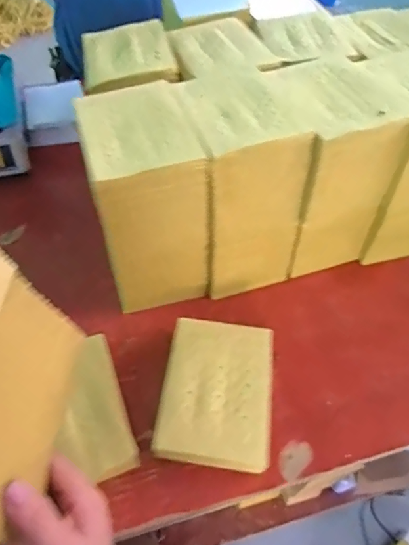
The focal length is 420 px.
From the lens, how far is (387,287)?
0.608 m

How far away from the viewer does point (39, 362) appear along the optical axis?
1.054ft

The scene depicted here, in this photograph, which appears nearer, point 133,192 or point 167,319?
point 133,192

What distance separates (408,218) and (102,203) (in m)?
0.416

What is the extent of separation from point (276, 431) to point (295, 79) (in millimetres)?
425

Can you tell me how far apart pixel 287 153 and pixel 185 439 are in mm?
323

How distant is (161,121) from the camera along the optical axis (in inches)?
18.35

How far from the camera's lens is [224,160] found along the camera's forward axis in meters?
0.441

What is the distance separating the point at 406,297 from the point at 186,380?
34.1 centimetres

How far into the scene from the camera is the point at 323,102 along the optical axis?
0.490m

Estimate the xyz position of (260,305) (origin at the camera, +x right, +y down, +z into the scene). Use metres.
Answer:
(0.077, 0.045, 0.584)

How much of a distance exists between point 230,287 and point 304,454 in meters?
0.228

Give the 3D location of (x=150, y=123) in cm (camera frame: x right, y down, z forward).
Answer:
(-6.0, -16.5, 46.3)

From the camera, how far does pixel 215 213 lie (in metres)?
0.486

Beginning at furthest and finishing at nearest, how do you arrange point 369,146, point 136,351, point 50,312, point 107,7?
point 107,7
point 136,351
point 369,146
point 50,312

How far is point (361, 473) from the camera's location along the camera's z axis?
75.4 cm

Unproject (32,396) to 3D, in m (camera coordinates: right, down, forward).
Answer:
(-0.128, 0.092, 0.310)

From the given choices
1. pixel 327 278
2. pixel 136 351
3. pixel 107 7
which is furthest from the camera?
pixel 107 7

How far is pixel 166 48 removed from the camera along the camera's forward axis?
1.819 ft

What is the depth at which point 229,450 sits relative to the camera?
43.5cm

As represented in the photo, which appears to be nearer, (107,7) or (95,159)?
(95,159)

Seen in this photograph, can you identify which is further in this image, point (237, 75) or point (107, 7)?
point (107, 7)

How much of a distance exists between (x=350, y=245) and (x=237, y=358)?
0.834 feet
